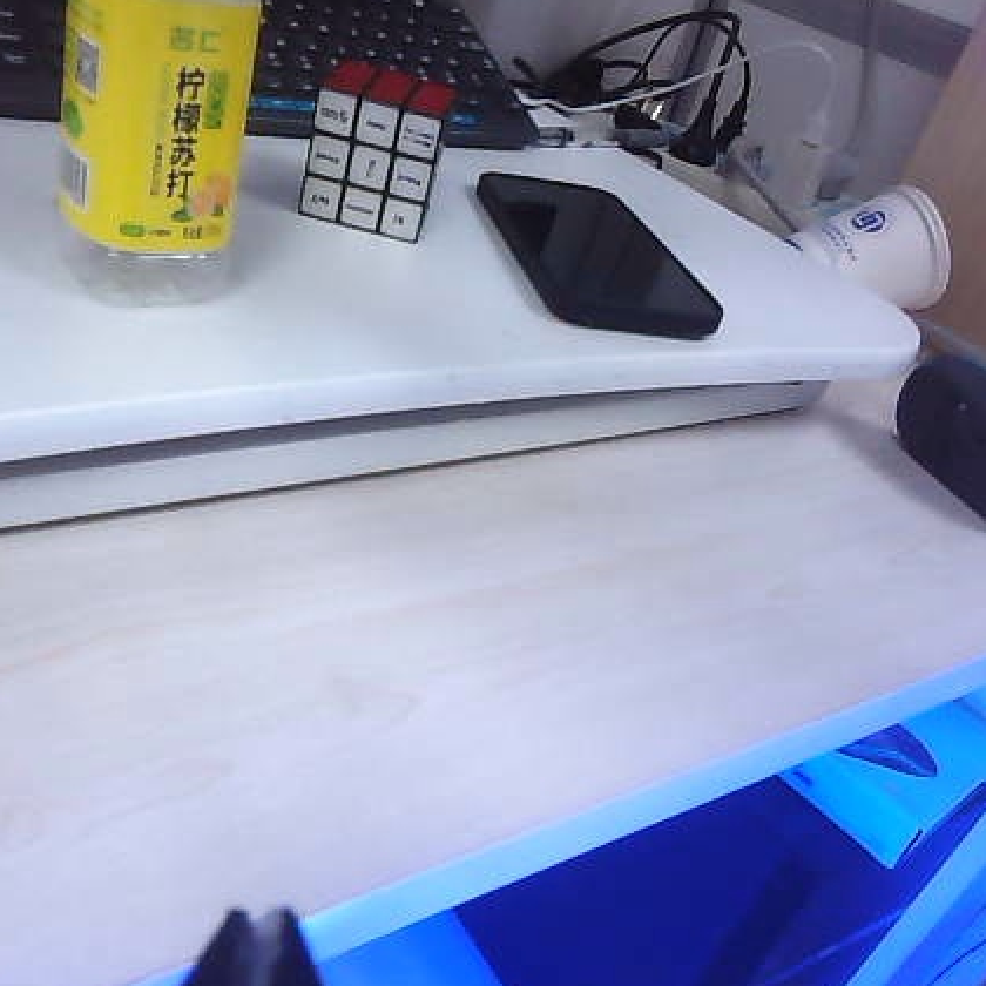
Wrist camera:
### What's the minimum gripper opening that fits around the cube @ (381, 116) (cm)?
6 centimeters

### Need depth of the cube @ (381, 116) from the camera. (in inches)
19 inches

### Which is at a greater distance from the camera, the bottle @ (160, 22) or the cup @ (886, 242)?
The cup

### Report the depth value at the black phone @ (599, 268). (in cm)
49 centimeters

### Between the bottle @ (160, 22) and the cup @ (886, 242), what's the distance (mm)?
460 millimeters

